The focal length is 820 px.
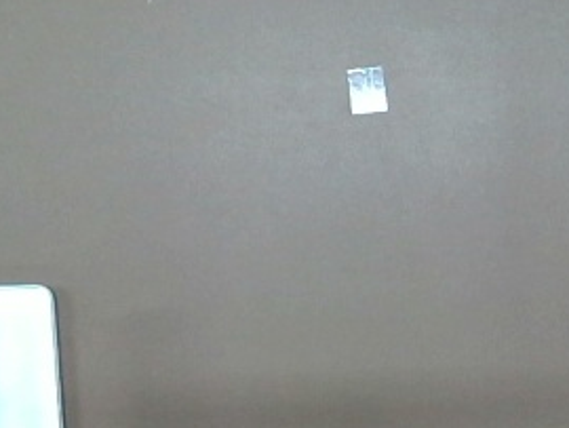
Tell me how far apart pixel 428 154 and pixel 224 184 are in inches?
5.64

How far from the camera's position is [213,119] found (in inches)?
22.98

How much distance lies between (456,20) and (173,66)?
196 millimetres

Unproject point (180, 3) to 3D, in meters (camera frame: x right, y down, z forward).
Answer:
(-0.070, -0.142, 0.587)

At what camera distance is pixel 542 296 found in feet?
1.835

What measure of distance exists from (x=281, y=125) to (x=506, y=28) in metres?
0.166

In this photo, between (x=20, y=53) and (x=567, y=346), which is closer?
(x=567, y=346)

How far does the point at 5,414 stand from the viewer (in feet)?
1.937

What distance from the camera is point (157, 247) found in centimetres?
58.7

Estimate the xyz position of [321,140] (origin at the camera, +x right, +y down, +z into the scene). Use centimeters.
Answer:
(2.6, -5.0, 57.6)

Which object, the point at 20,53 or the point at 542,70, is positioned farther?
the point at 20,53

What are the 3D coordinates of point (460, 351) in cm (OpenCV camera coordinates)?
(12.4, 9.7, 56.5)

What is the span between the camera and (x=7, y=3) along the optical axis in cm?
59.9

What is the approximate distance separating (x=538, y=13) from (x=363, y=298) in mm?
226

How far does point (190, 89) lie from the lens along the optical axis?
58.6 cm

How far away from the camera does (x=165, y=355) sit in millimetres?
586

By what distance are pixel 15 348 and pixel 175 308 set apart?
0.119 metres

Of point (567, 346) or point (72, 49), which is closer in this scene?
point (567, 346)

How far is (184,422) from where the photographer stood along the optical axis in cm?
58.4

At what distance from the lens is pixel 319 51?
0.577 meters

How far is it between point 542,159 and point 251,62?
0.691ft
